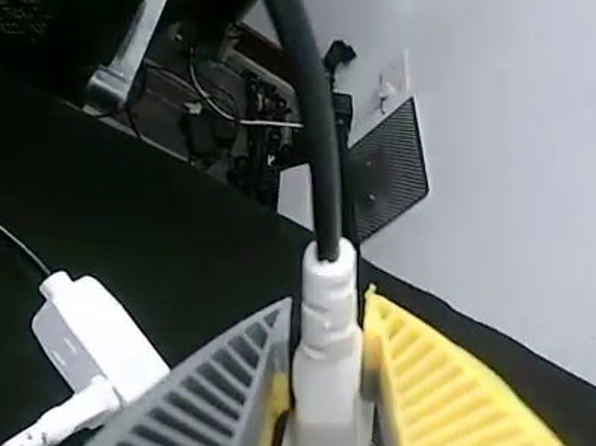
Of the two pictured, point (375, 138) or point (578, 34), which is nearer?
point (578, 34)

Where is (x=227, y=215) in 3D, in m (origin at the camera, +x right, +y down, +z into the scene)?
(-0.037, -0.004, 0.364)

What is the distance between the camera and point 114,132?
0.35 m

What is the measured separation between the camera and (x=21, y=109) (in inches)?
12.66

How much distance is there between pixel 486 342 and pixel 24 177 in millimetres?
302

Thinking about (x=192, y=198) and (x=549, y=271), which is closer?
(x=192, y=198)

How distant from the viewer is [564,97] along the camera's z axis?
3.365ft

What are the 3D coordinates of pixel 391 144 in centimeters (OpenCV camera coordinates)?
(18.9, -16.0, 138.3)

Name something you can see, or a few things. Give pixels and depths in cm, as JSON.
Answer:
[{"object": "white two-prong plug", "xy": [321, 419], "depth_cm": 11.8}]

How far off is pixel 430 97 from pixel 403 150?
116mm

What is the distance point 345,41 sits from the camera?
1571 mm

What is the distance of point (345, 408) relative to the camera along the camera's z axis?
118 mm

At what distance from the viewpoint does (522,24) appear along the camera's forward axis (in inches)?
44.71

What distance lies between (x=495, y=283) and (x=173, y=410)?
1.02 metres

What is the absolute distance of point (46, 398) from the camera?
257mm

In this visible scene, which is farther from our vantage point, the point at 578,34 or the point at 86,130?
the point at 578,34

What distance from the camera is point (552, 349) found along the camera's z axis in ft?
3.12

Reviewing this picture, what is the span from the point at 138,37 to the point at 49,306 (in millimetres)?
385
